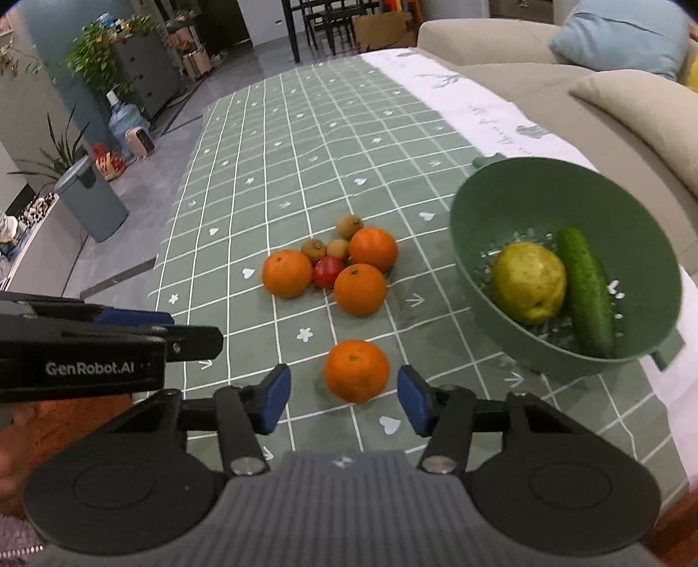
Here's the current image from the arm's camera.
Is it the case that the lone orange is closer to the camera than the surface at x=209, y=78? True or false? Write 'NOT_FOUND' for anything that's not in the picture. true
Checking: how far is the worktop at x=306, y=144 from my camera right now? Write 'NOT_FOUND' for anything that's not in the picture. 481 millimetres
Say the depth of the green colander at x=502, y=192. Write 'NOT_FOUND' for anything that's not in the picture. 254 millimetres
